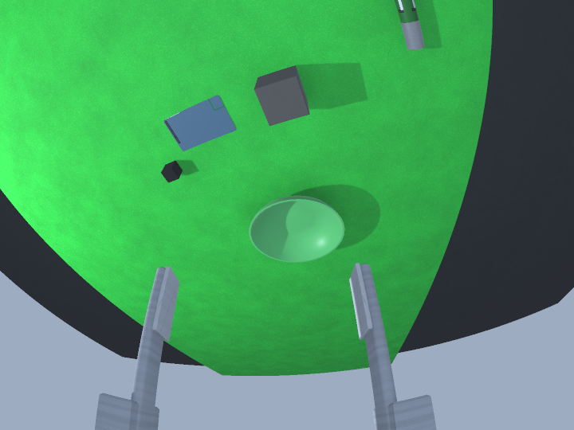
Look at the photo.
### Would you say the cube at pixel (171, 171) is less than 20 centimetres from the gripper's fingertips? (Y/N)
N.

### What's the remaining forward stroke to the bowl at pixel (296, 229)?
About 23.6 centimetres.

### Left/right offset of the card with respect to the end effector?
9.1 centimetres to the left.

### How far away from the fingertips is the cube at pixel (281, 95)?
About 20.1 centimetres.

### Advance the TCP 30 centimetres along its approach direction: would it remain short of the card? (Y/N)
N.

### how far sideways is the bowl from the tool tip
3.7 centimetres to the right.

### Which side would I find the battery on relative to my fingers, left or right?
Right.

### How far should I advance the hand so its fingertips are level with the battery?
About 22.4 centimetres.

